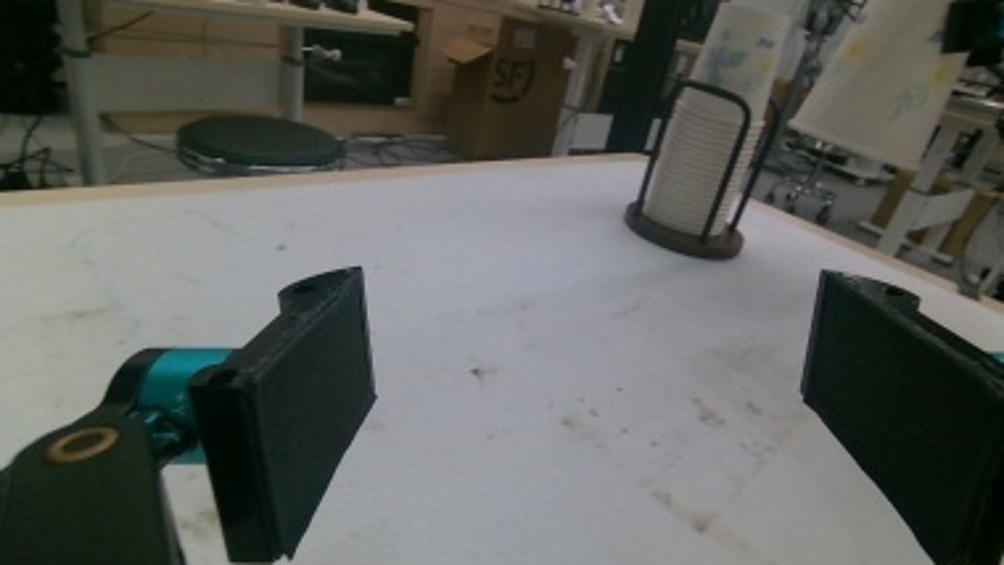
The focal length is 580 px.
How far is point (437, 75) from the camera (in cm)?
297.1
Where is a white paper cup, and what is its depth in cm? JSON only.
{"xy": [873, 106], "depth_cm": 29.0}
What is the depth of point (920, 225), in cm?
264.8
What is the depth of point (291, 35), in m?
1.828
